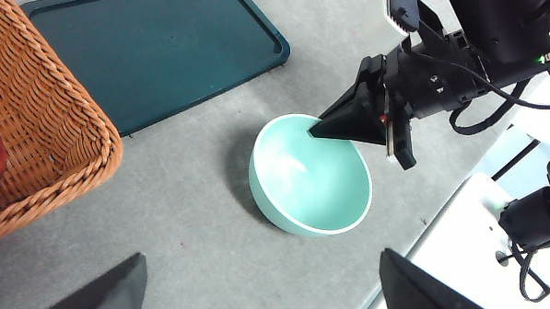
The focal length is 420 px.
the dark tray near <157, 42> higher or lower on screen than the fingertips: higher
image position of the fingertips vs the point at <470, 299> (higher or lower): higher
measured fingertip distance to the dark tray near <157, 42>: 373 mm
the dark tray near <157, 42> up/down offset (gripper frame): 35 mm up
